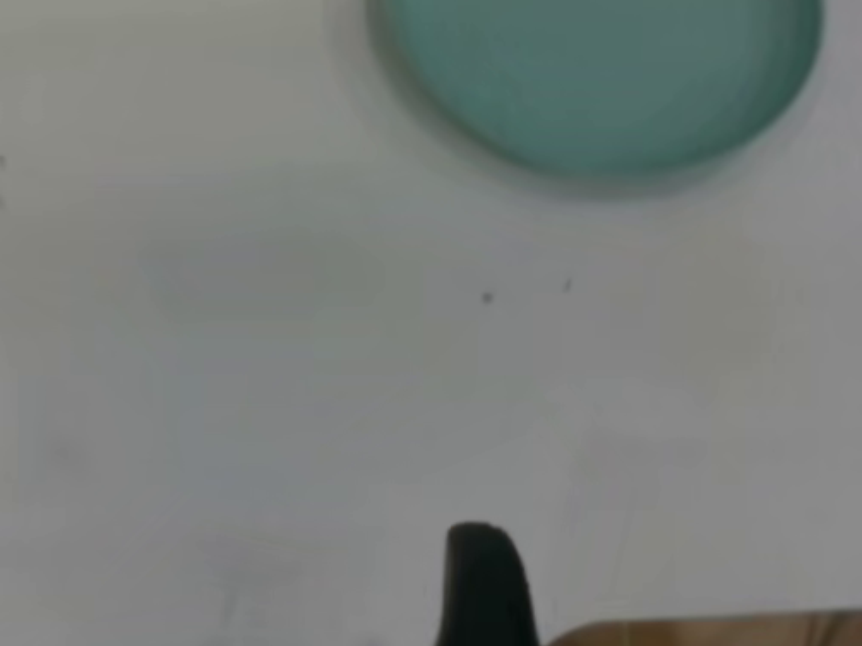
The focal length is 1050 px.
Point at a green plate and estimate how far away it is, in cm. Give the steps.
Pixel: (602, 41)
Opposite edges: (400, 59), (814, 59)
Apparent span = 814 − 400 = 414 px
Real span ≈ 18.1 cm
Depth = focal length × real span ÷ apparent span = 1050 × 18.1 ÷ 414 = 45.9 cm
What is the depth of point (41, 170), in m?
0.436
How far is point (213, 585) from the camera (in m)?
0.397
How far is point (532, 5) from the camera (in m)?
0.472
